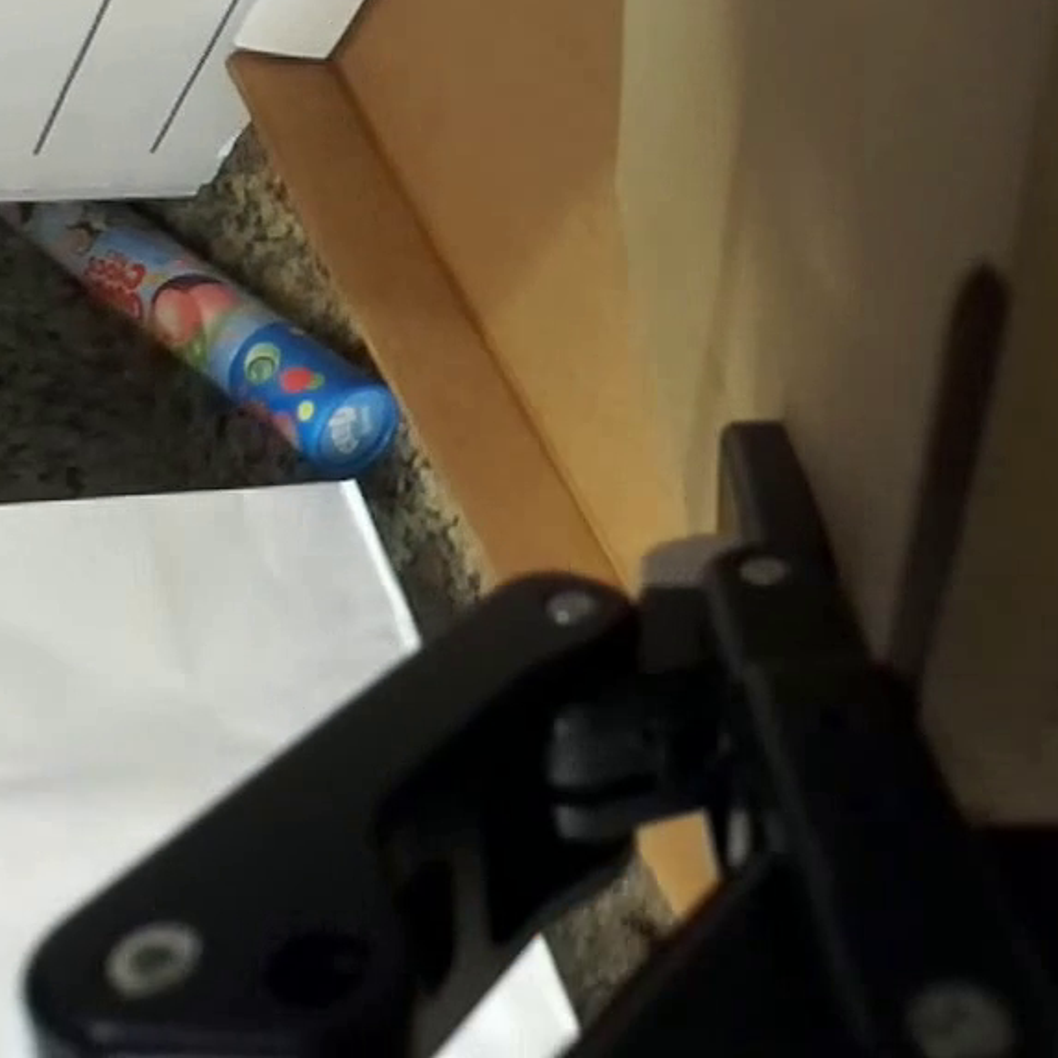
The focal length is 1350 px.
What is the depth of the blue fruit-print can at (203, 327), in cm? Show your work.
Real span ≈ 3.3 cm
Endpoints: (181, 358), (237, 282)
Span in the image = √((237 − 181)² + (358 − 282)²) = 94 px
Depth = focal length × real span / span in the image = 1350 × 3.3 / 94 = 47.4 cm
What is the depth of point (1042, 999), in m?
0.072
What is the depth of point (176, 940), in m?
0.083
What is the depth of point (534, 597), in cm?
12.1
